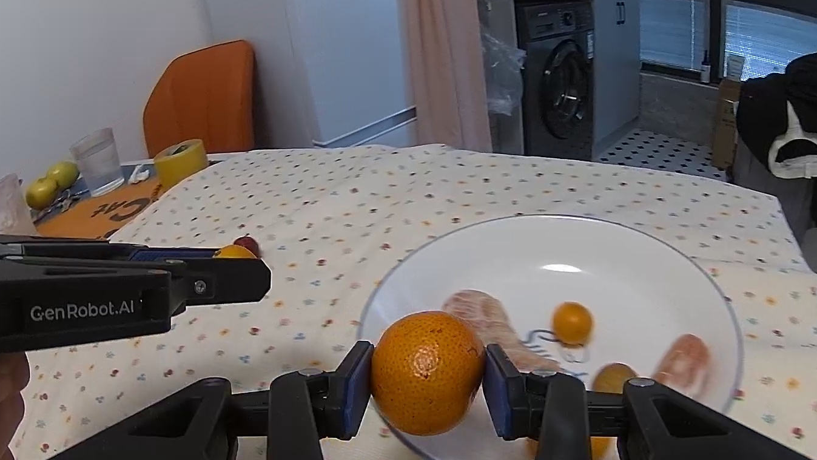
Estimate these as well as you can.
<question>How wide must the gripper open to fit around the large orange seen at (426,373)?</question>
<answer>32 mm.</answer>
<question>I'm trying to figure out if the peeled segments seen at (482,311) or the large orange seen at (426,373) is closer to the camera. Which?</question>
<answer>The large orange.</answer>
